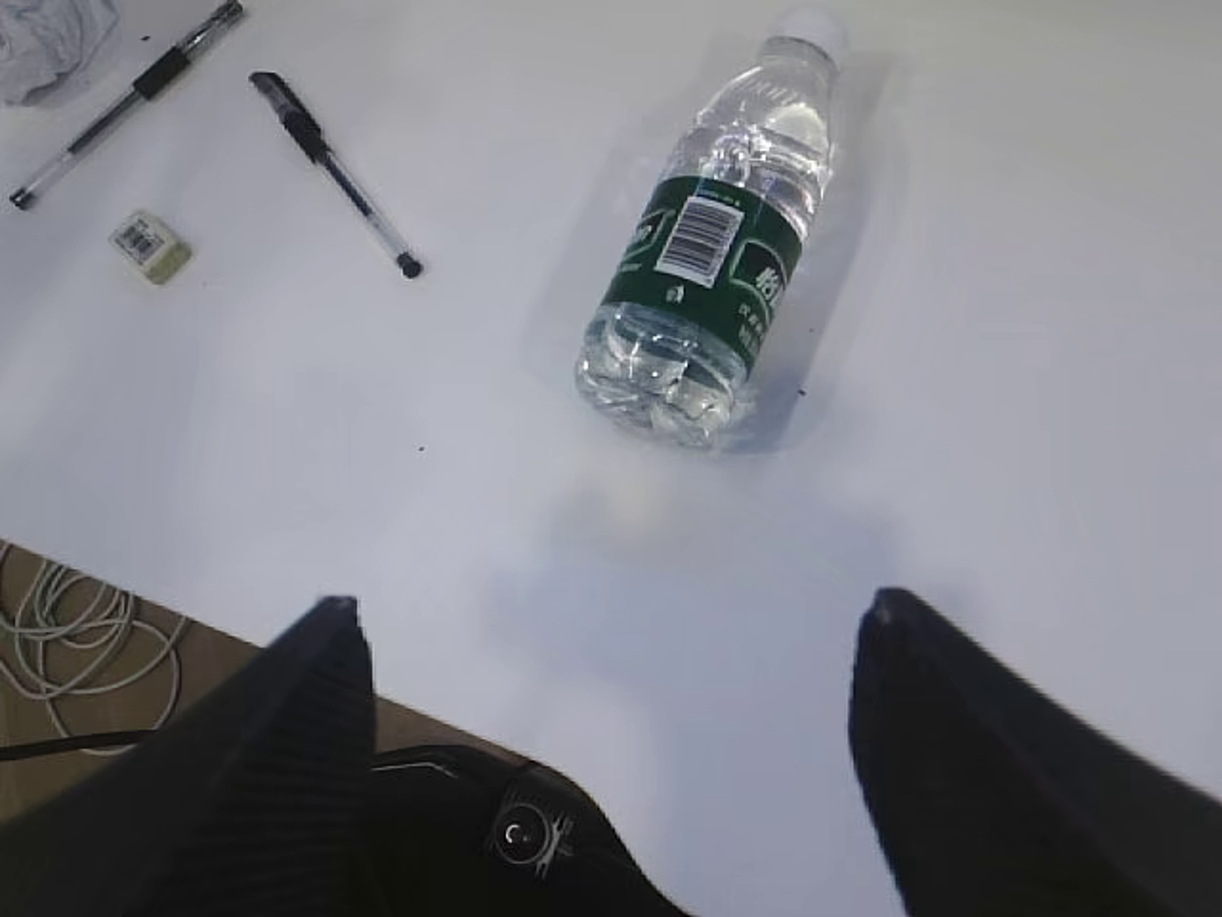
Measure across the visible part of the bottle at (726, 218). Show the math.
True span ≈ 5.6 cm
Edges: (656, 192), (801, 247)
Span in pixels = √((801 − 656)² + (247 − 192)²) = 155 px
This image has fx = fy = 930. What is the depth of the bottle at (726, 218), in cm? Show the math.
Distance = focal length × true span / span in pixels = 930 × 5.6 / 155 = 33.6 cm
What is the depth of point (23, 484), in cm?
41.8
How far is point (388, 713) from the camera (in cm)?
34.9
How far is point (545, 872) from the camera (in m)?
0.848
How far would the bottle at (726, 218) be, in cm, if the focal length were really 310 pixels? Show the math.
Distance = focal length × true span / span in pixels = 310 × 5.6 / 155 = 11.2 cm
